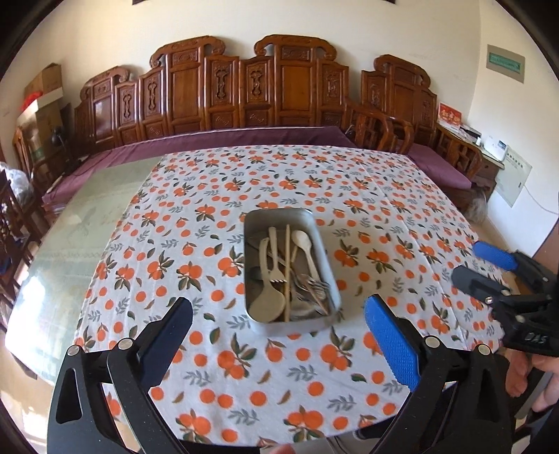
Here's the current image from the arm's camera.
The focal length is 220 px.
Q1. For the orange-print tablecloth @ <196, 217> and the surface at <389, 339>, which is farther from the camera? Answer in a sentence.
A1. Depth comparison of the orange-print tablecloth @ <196, 217> and the surface at <389, 339>: the farther is the orange-print tablecloth @ <196, 217>.

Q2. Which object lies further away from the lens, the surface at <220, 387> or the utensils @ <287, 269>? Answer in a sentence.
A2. Of the surface at <220, 387> and the utensils @ <287, 269>, the more remote from the camera is the utensils @ <287, 269>.

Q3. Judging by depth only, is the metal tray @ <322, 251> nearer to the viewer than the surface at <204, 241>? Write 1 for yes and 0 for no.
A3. 1

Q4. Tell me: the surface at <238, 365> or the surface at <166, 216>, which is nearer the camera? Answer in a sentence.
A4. Of the surface at <238, 365> and the surface at <166, 216>, the camera is closer to the surface at <238, 365>.

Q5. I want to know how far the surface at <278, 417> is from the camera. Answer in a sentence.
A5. From the viewpoint of this photo, the surface at <278, 417> is 7.7 inches away.

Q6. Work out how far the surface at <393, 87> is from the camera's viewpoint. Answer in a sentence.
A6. Relative to the camera, the surface at <393, 87> sits at a depth of 42.8 inches.

